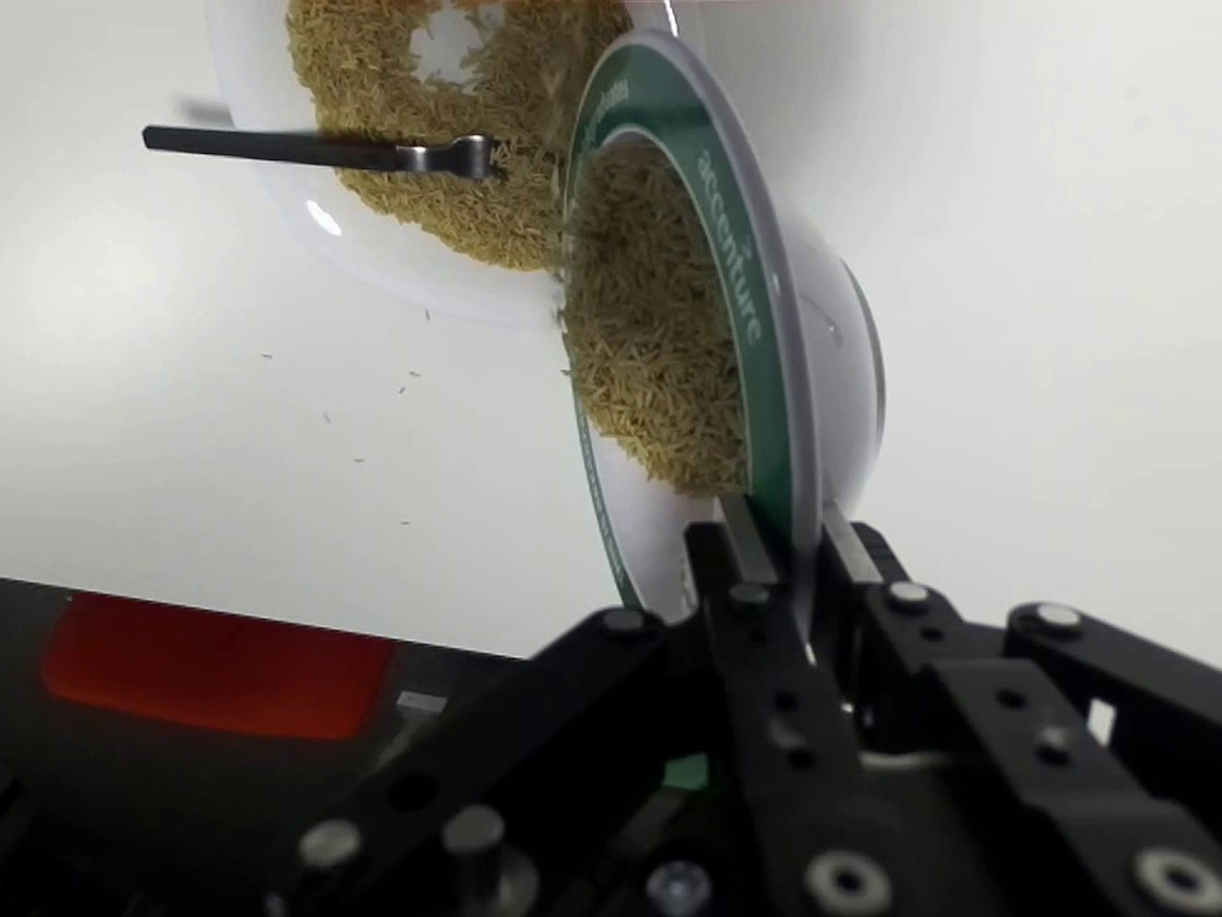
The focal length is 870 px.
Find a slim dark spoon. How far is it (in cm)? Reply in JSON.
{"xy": [281, 147], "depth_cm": 39.8}
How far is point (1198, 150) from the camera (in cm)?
33.5
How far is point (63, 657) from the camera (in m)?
1.056
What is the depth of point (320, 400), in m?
0.576
